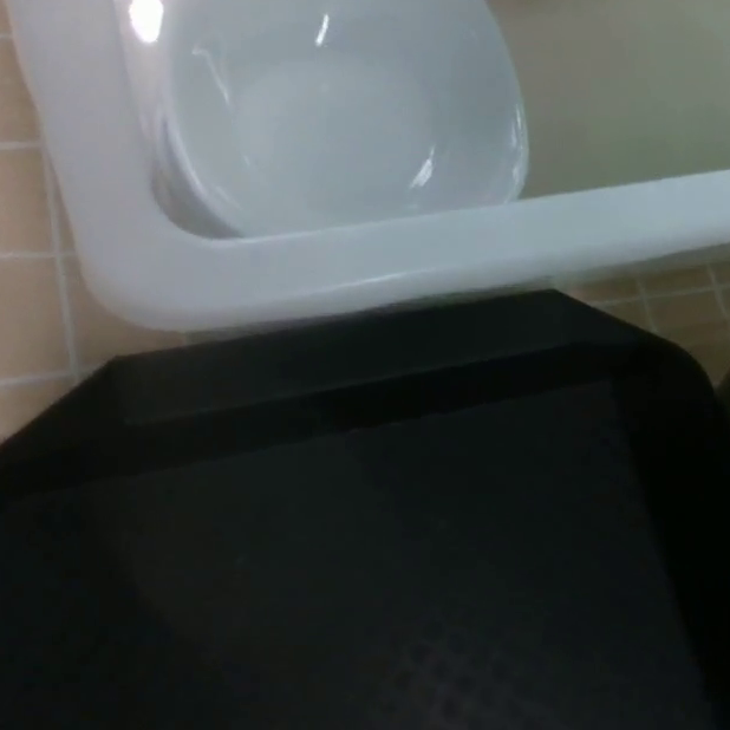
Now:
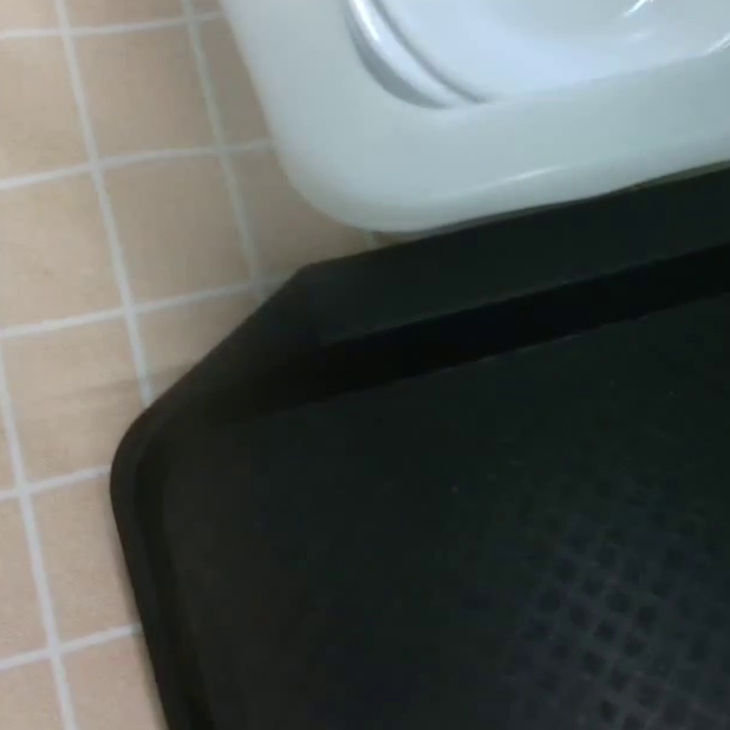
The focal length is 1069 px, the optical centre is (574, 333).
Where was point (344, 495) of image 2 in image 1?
[134, 563]
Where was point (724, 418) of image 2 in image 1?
[489, 511]
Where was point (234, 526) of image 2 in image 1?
[29, 586]
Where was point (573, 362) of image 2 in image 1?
[358, 455]
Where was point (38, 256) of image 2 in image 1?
out of view
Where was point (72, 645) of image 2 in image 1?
out of view
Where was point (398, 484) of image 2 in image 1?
[186, 556]
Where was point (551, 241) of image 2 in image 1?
[340, 348]
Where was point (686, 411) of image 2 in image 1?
[456, 503]
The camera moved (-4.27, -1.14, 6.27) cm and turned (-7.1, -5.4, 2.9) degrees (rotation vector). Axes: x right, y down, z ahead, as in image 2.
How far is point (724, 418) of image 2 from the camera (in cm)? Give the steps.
Match in image 1: (489, 511)
Lens distortion: small
Corrected for the turn = (489, 511) rotated by (7.1, 5.4, -2.9) degrees = (596, 378)
Shift in x = 596 − 724 = -128 px
Pixels from centre = 596 − 574 = 22 px
Depth = (focal length × move right − pixels from centre × move ahead) / shift = (1069 × (-4.27) − 22 × 6.27) / (-128) = (-4564.63 − 137.94) / (-128) = -4702.57 / (-128) = 36.7 cm
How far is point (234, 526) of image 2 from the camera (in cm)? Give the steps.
Match in image 1: (29, 586)
Lens distortion: small
Corrected for the turn = (29, 586) rotated by (7.1, 5.4, -2.9) degrees = (170, 465)
Shift in x = 170 − 234 = -64 px
Pixels from centre = 170 − 574 = -404 px
Depth = (focal length × move right − pixels from centre × move ahead) / shift = (1069 × (-4.27) − (-404) × 6.27) / (-64) = (-4564.63 − (-2533.08)) / (-64) = -2031.55 / (-64) = 31.7 cm
